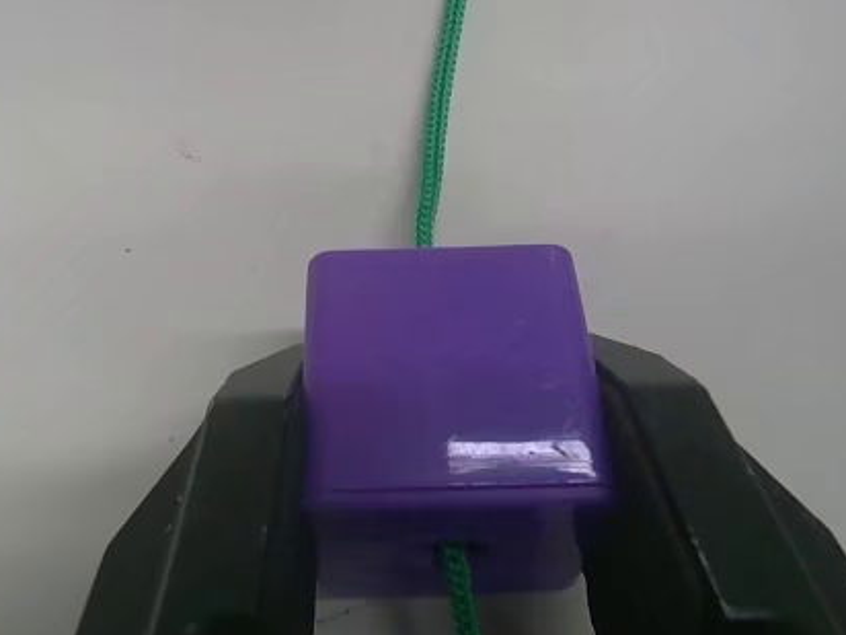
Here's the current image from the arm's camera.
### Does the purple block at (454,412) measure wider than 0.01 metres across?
Yep

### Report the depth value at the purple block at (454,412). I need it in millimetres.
76

